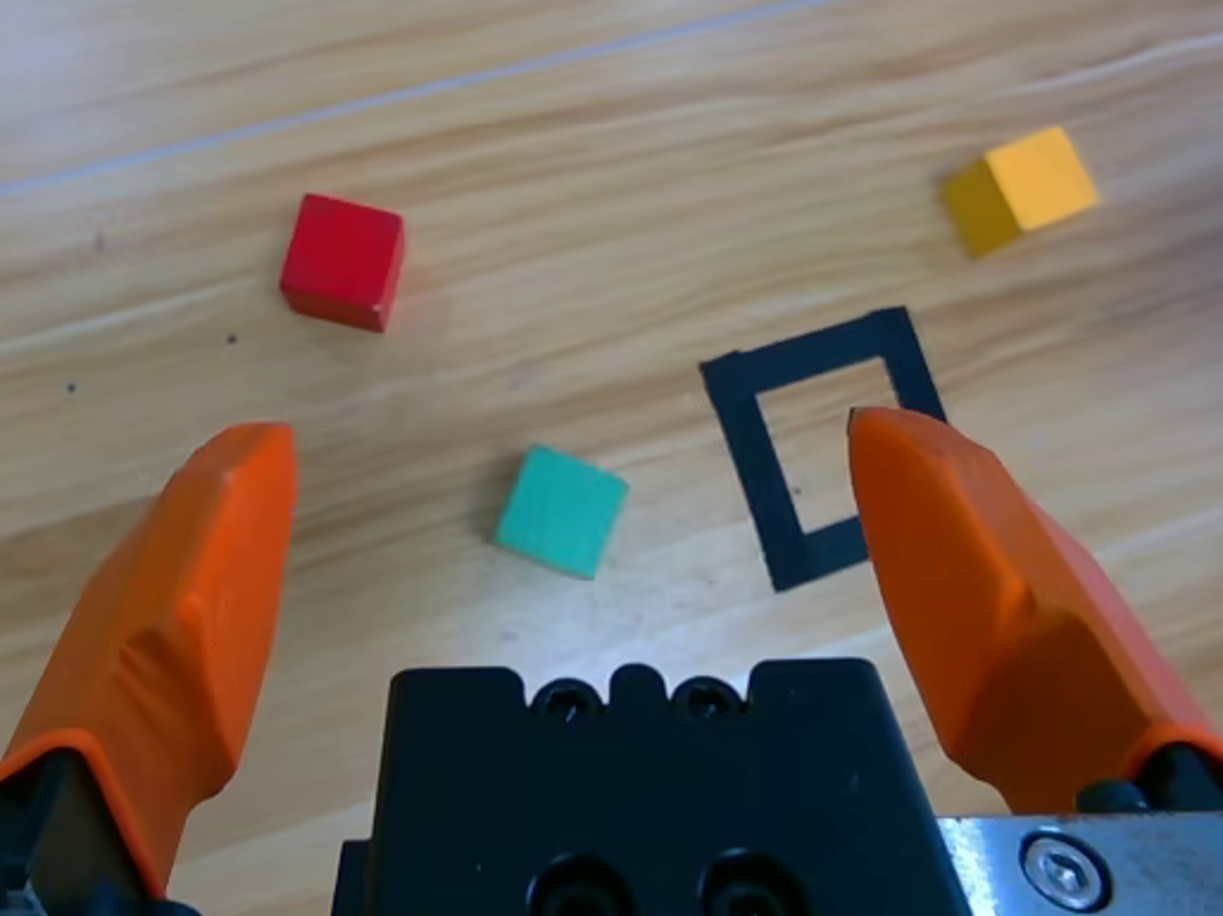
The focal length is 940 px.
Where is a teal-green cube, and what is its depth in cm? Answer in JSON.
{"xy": [562, 507], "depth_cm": 35.3}
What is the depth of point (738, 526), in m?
0.40
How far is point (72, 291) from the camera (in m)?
0.39
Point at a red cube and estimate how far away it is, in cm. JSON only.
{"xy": [341, 270], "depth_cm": 36.1}
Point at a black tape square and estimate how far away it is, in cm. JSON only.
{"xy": [800, 557], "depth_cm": 39.9}
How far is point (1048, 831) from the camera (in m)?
0.07
